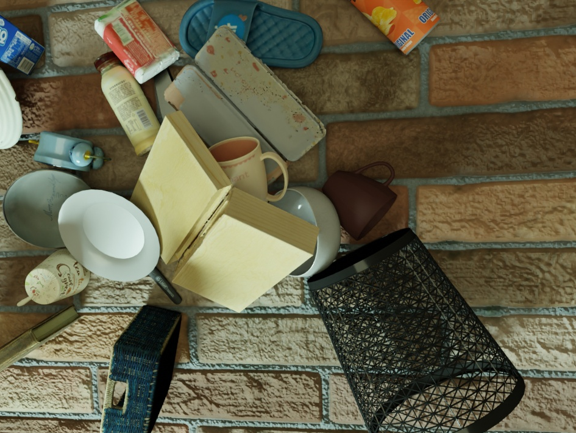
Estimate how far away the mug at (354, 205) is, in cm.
81.7
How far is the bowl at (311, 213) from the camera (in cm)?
82.5
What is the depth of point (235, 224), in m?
0.747
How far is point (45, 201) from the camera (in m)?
0.878
